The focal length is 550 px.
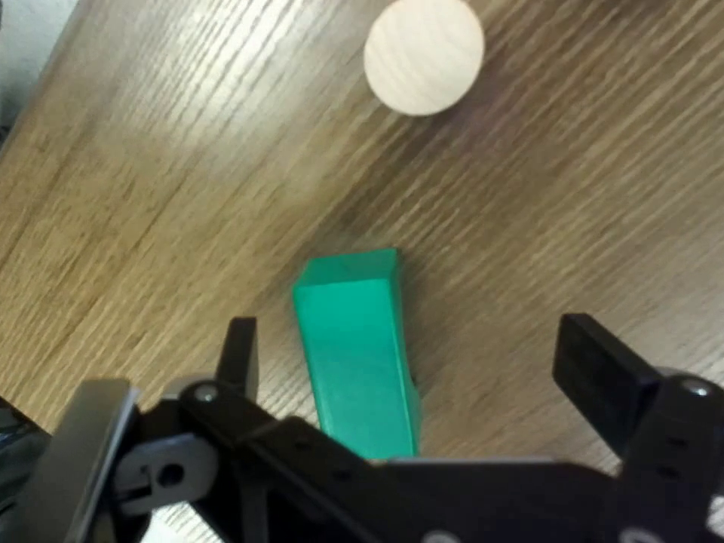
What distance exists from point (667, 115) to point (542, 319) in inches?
2.68

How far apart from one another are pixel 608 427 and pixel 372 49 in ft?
0.35

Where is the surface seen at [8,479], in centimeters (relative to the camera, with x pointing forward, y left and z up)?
(72.6, 48.7, -28.7)

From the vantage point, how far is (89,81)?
173 millimetres

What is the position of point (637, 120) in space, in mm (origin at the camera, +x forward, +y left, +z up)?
(161, -76, 42)

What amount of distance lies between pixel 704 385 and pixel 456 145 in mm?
90

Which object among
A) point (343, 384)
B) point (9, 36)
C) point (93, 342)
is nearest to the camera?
point (343, 384)

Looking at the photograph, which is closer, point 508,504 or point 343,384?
point 508,504

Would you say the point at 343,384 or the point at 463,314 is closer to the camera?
the point at 343,384

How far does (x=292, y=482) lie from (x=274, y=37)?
0.430 feet

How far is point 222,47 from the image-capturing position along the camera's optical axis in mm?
166

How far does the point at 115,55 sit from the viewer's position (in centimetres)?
17.0

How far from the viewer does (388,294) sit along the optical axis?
147mm

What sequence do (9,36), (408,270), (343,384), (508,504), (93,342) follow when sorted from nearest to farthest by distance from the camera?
(508,504), (343,384), (408,270), (93,342), (9,36)

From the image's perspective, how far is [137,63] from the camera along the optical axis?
6.68 inches

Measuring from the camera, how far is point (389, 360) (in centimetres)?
15.3

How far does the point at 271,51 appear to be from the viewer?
165 millimetres

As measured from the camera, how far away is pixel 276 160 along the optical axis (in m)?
0.18

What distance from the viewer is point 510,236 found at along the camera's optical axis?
176 millimetres

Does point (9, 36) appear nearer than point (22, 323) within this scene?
No

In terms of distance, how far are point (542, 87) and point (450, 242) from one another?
0.05 meters

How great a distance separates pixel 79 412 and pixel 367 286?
76 millimetres

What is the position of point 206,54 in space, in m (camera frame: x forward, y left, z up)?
(0.167, 0.048, 0.067)
